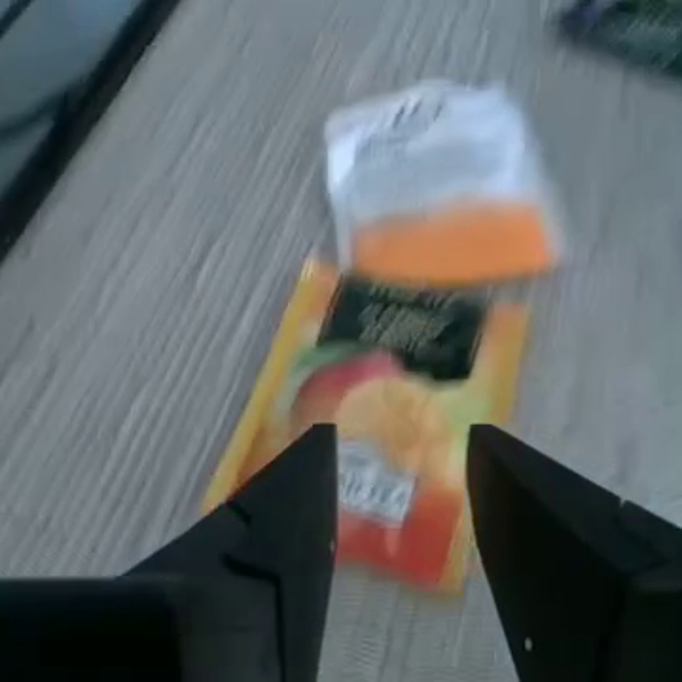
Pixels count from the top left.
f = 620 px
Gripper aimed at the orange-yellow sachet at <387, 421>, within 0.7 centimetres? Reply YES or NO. NO
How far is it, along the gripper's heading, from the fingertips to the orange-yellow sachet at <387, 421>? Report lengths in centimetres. about 4.2 centimetres
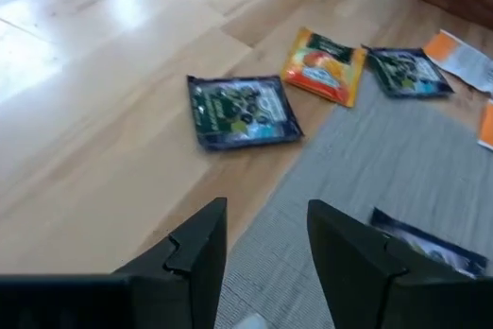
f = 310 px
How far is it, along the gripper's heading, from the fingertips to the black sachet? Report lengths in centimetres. about 12.3 centimetres
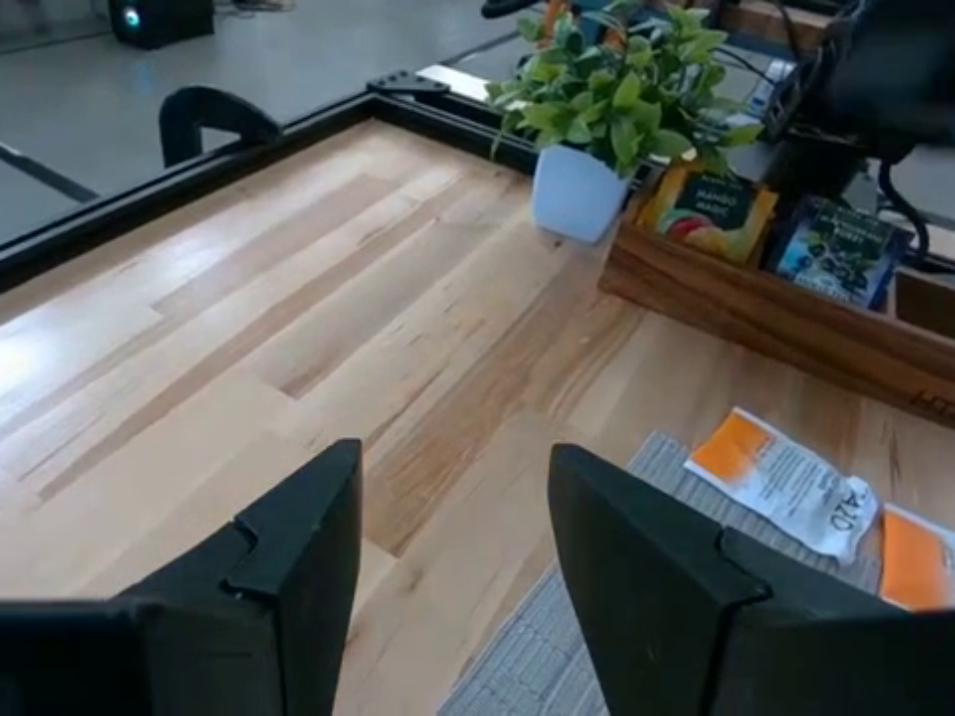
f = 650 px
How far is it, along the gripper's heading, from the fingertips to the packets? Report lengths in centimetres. about 29.2 centimetres
